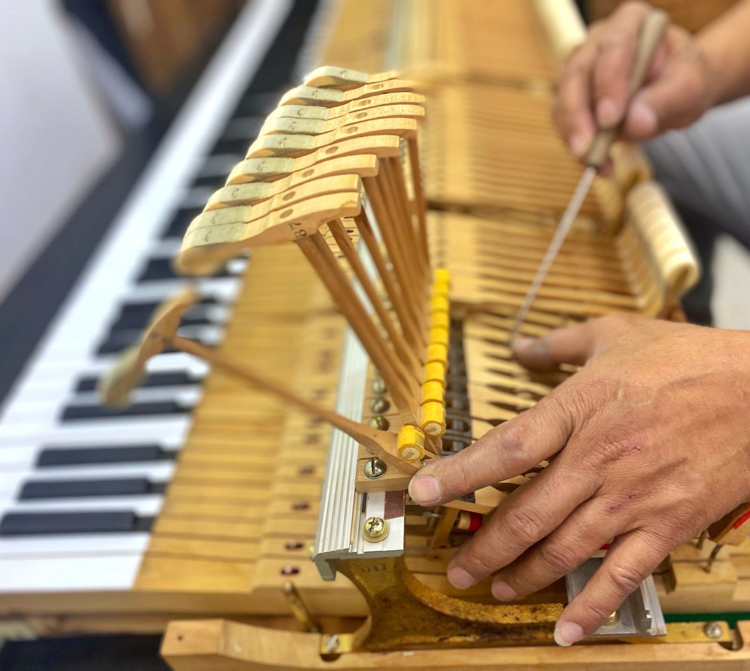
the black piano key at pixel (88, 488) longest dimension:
9 cm
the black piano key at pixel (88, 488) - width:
1 cm
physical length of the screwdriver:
22 cm
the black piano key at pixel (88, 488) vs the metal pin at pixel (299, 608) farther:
the black piano key
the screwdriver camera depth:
47 cm
